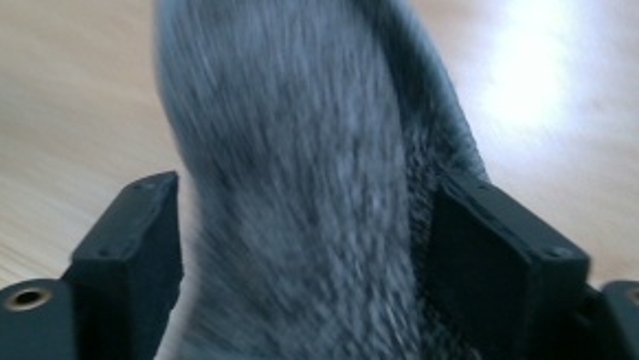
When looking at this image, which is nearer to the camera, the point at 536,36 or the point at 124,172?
the point at 124,172

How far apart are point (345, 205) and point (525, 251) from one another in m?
0.060

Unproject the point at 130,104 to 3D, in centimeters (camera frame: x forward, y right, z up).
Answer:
(23.9, -9.9, 4.0)

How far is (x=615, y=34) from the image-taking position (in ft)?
1.000

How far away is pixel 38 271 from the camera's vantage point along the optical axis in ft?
0.571

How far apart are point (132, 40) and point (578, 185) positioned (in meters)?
0.247

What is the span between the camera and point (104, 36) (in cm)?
27.6

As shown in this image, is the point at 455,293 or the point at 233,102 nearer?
the point at 455,293

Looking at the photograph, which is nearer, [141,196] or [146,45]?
[141,196]

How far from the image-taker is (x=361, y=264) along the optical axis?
117 millimetres

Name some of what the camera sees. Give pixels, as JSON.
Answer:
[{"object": "sock", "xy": [297, 187]}]

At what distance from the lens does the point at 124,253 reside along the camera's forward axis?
2.68 inches

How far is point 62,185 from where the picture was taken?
202 millimetres

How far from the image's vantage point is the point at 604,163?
0.233m

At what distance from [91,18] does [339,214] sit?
0.246 meters

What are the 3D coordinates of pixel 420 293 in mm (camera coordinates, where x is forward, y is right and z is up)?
(111, 23, -26)

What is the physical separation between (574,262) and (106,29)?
28.8cm

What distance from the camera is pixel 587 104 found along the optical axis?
0.261 meters
